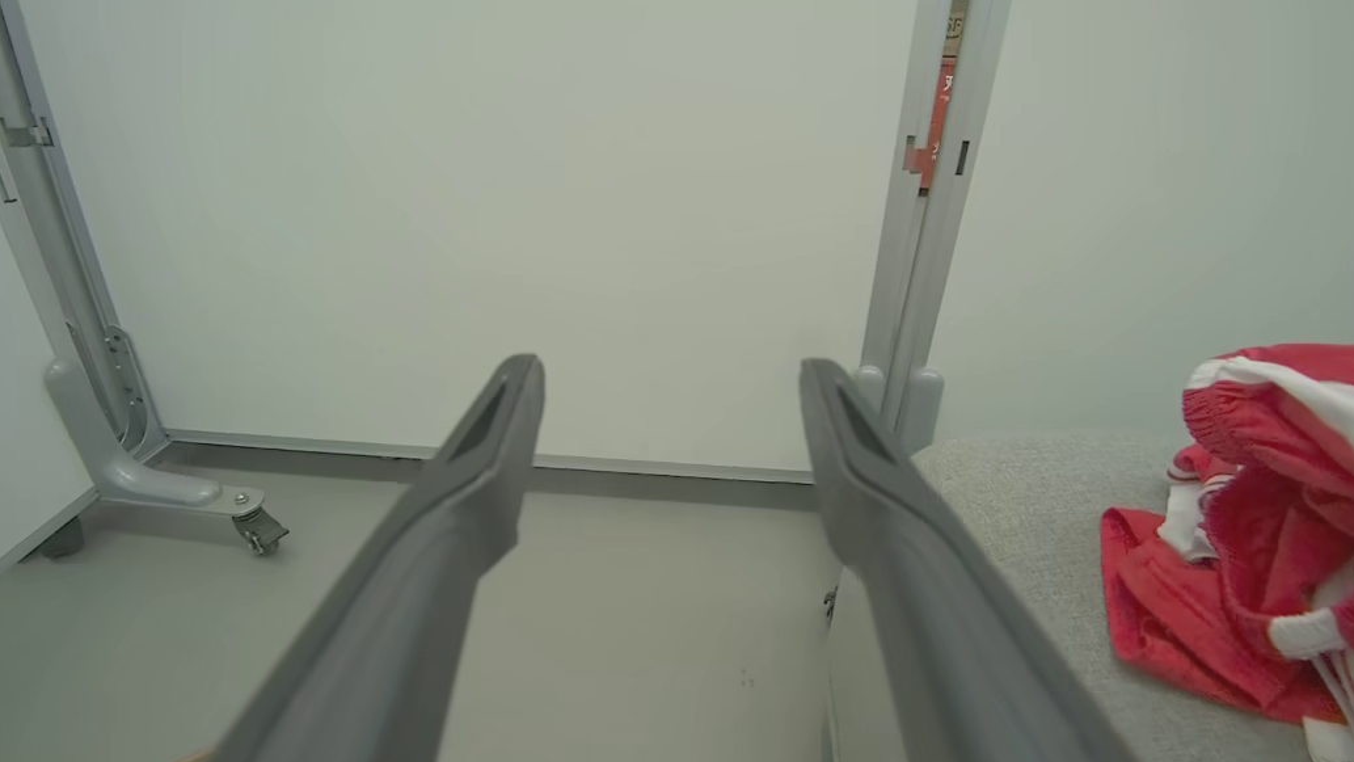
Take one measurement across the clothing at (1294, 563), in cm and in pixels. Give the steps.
Actual span ≈ 14.9 cm
Endpoints: (1294, 344), (1294, 723)
Span in the image = 723 − 344 = 379 px
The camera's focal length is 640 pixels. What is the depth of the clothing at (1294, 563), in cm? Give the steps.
Distance from the camera = focal length × actual span ÷ span in the image = 640 × 14.9 ÷ 379 = 25.2 cm
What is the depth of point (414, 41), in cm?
66.0
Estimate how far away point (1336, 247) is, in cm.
65.0
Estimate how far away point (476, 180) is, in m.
0.714
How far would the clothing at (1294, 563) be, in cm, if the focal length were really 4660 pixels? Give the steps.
Distance from the camera = focal length × actual span ÷ span in the image = 4660 × 14.9 ÷ 379 = 183.2 cm
